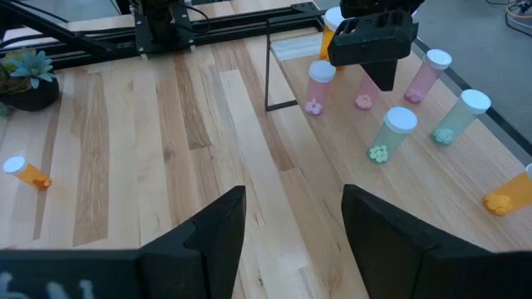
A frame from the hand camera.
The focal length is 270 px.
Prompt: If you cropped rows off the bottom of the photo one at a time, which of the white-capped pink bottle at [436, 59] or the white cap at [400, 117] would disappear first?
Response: The white cap

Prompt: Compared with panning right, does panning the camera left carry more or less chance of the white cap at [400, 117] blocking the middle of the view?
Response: Less

